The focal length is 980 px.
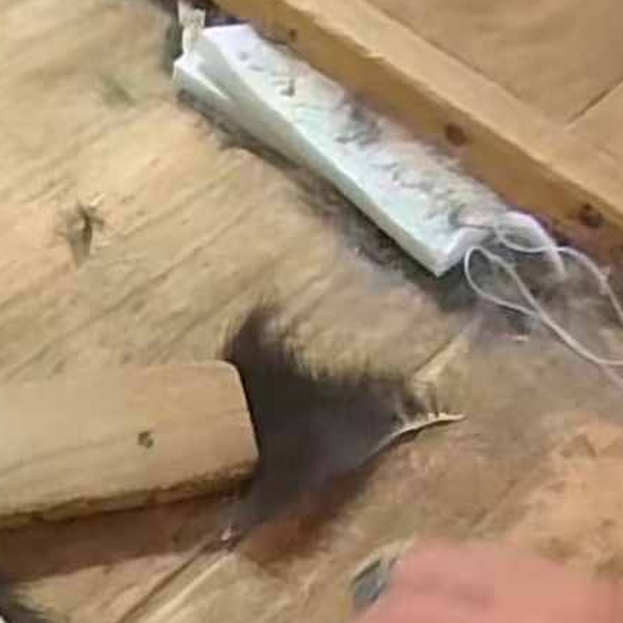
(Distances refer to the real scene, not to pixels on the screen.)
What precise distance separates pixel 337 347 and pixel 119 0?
0.694 ft

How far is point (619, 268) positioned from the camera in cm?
37.9

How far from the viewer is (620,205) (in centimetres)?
37.0

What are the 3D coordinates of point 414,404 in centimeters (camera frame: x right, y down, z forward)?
(3.7, 3.4, 35.5)

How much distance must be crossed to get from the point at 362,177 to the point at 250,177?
50mm

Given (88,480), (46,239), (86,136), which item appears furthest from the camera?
(86,136)

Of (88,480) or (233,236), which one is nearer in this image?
(88,480)

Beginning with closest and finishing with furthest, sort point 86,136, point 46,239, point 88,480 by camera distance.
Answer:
point 88,480 < point 46,239 < point 86,136

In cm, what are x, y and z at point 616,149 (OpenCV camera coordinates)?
(11.8, -6.2, 39.2)

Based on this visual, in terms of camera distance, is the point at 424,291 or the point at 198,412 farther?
the point at 424,291

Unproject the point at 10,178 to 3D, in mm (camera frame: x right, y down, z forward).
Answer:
(-122, -54, 401)

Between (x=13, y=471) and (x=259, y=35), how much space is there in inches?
8.78

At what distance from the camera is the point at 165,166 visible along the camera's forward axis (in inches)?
16.31

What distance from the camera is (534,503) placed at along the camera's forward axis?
1.119ft

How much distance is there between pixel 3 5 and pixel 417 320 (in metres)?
0.249

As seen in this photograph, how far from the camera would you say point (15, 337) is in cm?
35.6

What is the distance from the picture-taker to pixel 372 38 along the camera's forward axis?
16.29 inches

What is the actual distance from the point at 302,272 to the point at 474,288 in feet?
0.221

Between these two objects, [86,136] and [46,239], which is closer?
[46,239]

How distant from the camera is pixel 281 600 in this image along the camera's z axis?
0.309m

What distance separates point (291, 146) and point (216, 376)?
0.117 metres

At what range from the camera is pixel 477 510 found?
1.097 feet

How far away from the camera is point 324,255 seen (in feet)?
1.302
